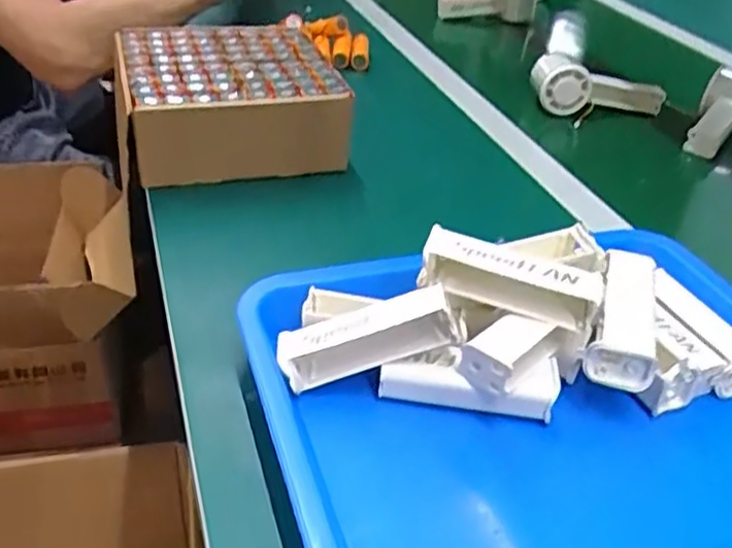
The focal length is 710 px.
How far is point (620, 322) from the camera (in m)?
0.42
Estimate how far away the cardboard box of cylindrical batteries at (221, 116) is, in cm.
67.3
